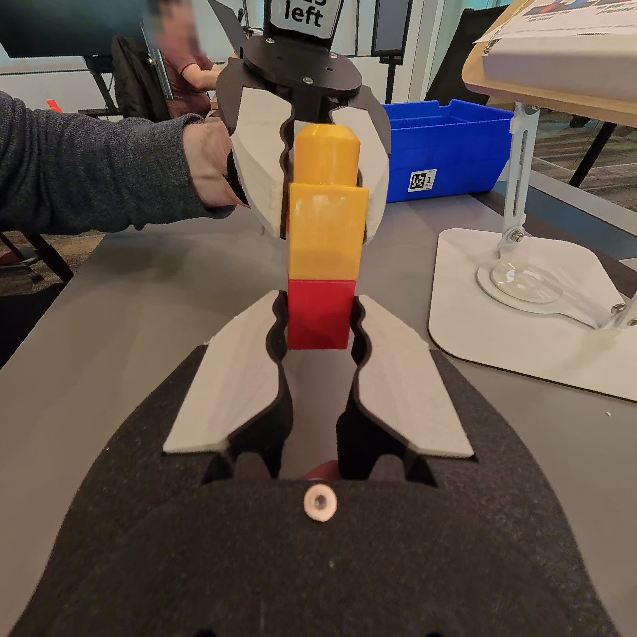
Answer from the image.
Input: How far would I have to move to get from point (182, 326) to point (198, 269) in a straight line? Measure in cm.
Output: 9.4 centimeters
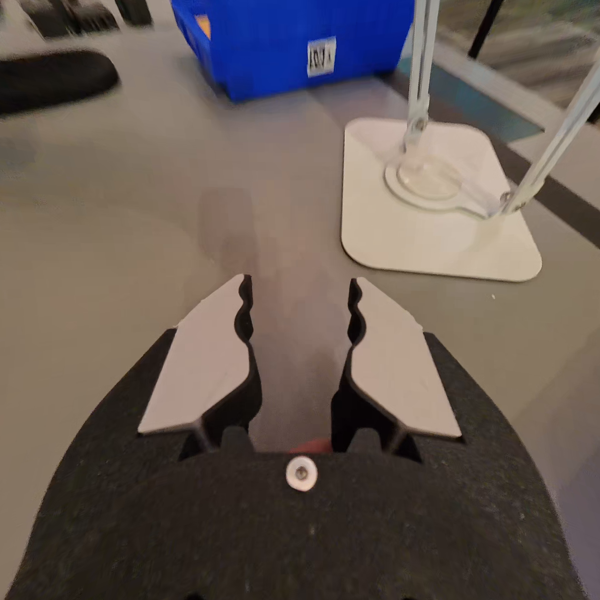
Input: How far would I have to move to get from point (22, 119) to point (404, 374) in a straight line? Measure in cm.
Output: 49.9 centimeters
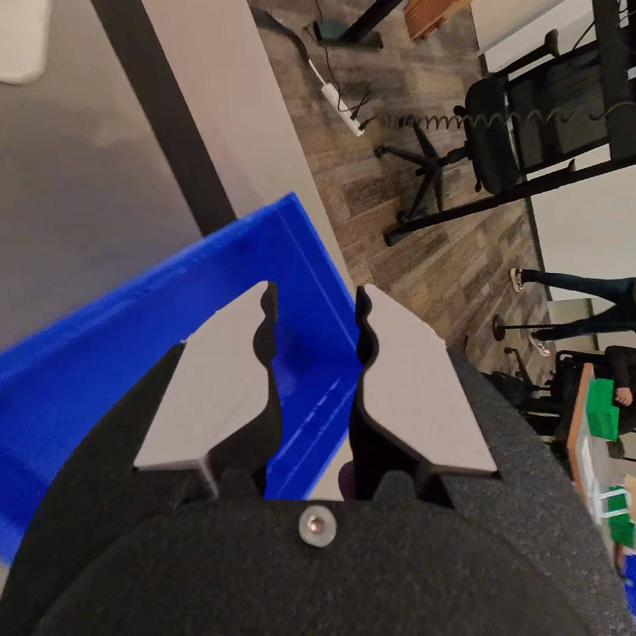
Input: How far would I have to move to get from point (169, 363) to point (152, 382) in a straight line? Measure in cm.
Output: 0.7 centimeters
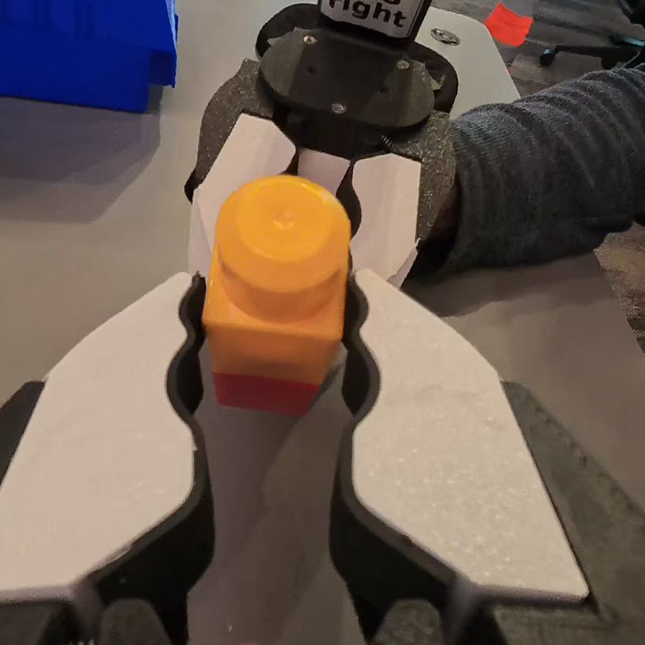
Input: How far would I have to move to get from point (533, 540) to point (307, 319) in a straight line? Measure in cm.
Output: 6.1 centimeters
